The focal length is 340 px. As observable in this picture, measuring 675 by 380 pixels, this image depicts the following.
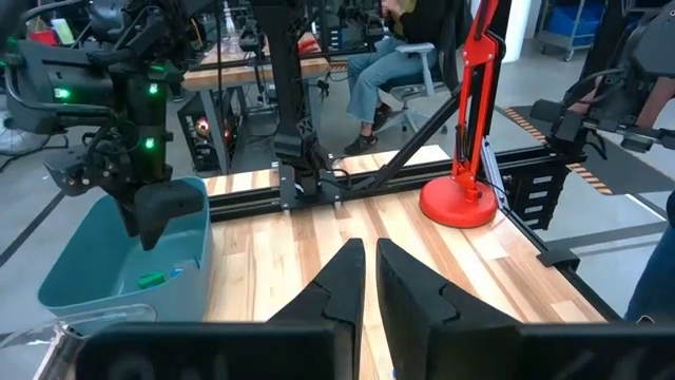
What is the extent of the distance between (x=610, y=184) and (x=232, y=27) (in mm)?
2694

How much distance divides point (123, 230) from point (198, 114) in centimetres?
190.7

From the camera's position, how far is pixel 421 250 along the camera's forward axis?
595 millimetres

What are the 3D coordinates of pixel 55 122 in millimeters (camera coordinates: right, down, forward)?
(-253, -63, 300)

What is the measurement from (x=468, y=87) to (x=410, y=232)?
27.3 centimetres

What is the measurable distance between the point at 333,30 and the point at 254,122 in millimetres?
1053

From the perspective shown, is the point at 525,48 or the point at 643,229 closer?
the point at 643,229

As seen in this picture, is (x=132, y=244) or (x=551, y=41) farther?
(x=551, y=41)

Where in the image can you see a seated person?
[390, 63]

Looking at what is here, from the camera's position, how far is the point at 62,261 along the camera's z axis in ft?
1.52

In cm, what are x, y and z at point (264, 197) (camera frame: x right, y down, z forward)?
(-16.4, 1.0, 74.5)

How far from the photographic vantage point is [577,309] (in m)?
0.47

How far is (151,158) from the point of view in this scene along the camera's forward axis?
14.80 inches

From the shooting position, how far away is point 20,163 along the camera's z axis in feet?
9.91

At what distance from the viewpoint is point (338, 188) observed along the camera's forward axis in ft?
2.38

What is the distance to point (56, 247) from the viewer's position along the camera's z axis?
202.0 cm

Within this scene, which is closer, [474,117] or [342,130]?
[474,117]

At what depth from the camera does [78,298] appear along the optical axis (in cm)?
47.4
